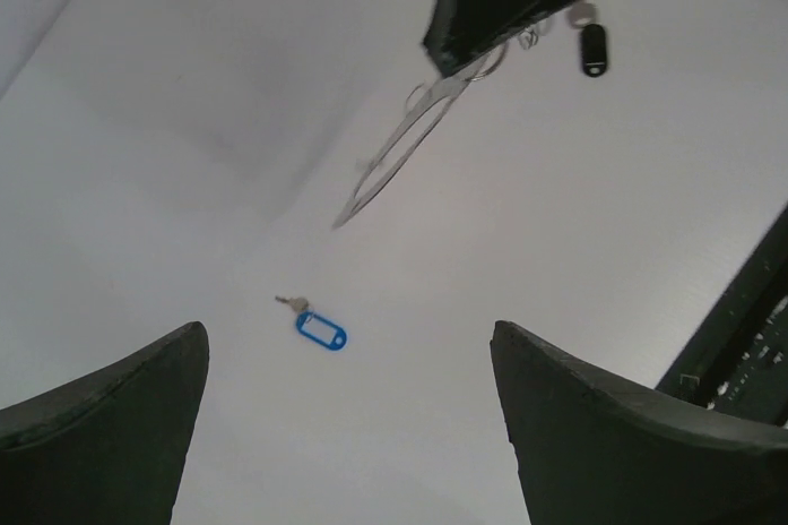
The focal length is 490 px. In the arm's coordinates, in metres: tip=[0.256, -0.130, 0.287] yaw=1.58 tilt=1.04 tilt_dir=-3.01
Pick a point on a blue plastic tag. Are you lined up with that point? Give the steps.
Blue plastic tag: at (313, 325)
Spot straight below the gripper: (419, 340)
Error right in the picture ≈ -0.094 m
Error up in the picture ≈ 0.015 m
Picture right, in the arm's axes = (cos(yaw), sin(yaw)) = (cos(1.58), sin(1.58)) = (-0.009, 1.000)
Picture up, in the arm's axes = (-sin(yaw), cos(yaw)) = (-1.000, -0.009)
Move = error right · picture right + error up · picture up = -0.094 · (-0.009, 1.000) + 0.015 · (-1.000, -0.009) = (-0.014, -0.094) m
Goal = tip + move = (0.256, -0.130) + (-0.014, -0.094) = (0.242, -0.224) m
Length of the move = √((-0.014)² + (-0.094)²) = 0.095 m
Lined up (within 0.02 m)? 0.095 ≥ 0.02, so no
